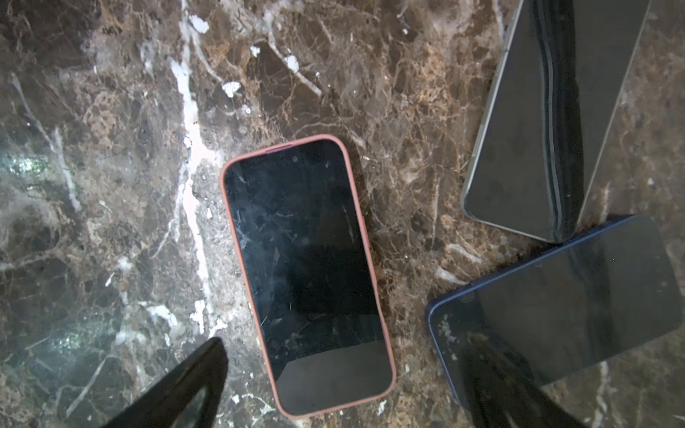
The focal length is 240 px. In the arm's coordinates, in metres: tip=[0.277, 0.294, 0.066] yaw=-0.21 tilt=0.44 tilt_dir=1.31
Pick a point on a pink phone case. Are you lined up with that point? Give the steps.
Pink phone case: at (366, 260)
Spot straight below the gripper: (337, 300)
Gap right in the picture ≈ 0.017 m
Gap up in the picture ≈ 0.022 m
Picture right, in the arm's axes = (cos(yaw), sin(yaw)) = (cos(-0.21), sin(-0.21)) = (0.978, -0.208)
Picture up, in the arm's axes = (-sin(yaw), cos(yaw)) = (0.208, 0.978)
Move = gap right × picture right + gap up × picture up = 0.017 × (0.978, -0.208) + 0.022 × (0.208, 0.978) = (0.021, 0.018) m
Target = tip + move = (0.277, 0.294) + (0.021, 0.018) = (0.298, 0.312) m
Distance to move = √(0.021² + 0.018²) = 0.028 m
Lined up (within 0.02 m)? 0.028 ≥ 0.02, so no
